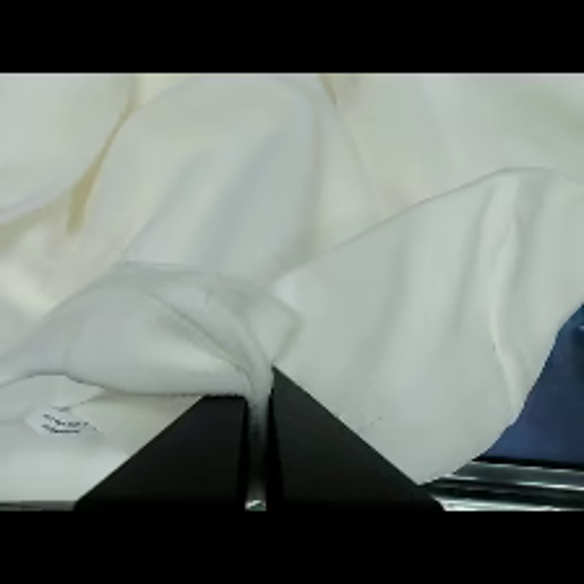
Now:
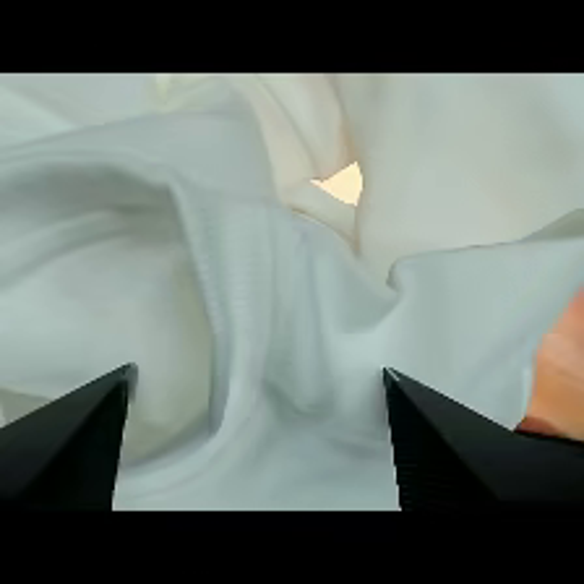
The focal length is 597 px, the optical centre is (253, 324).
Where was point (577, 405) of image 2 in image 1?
out of view
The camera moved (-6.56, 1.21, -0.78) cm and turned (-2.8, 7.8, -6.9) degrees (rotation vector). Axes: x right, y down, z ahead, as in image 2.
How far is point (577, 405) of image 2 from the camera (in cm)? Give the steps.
In image 1: out of view, so can't triangulate
Depth by eye ≈ 36.8 cm
